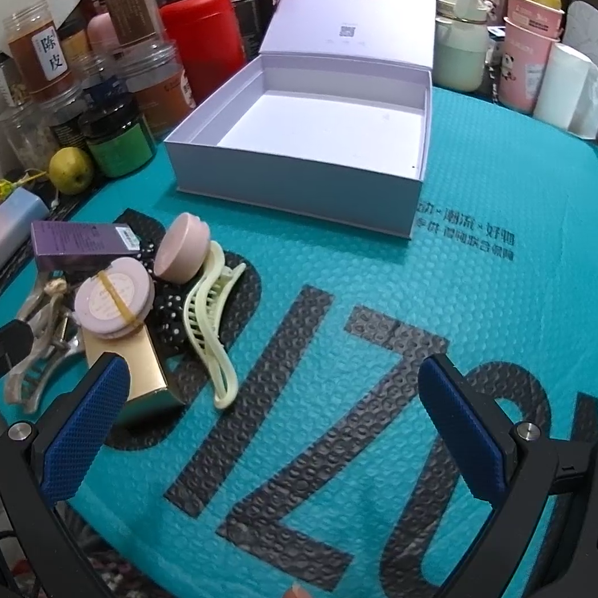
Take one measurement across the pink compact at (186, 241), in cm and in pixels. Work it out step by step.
Actual span ≈ 4.7 cm
Edge pixels: (168, 281), (198, 218)
Apparent span = sqrt((198 - 168)^2 + (281 - 218)^2) = 70 px
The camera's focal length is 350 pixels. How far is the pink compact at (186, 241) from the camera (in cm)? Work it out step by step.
Distance = focal length * actual span / apparent span = 350 * 4.7 / 70 = 23.5 cm
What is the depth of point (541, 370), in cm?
18.2
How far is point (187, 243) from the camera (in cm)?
22.3
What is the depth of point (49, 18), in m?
0.266
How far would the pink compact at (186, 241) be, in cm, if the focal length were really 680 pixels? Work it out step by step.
Distance = focal length * actual span / apparent span = 680 * 4.7 / 70 = 45.7 cm
